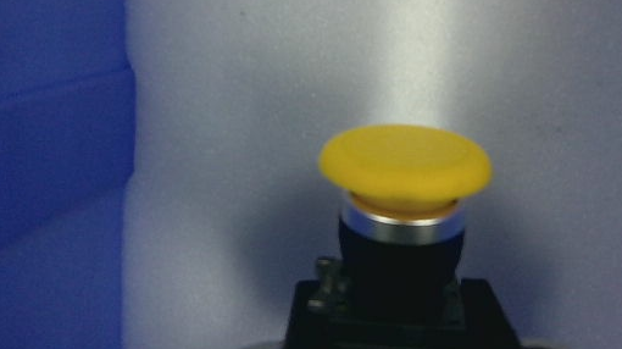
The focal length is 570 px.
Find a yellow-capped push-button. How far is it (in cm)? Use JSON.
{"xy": [405, 172], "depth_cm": 12.8}
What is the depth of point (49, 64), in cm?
13.1
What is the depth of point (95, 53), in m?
0.151
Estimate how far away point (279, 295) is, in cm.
17.8
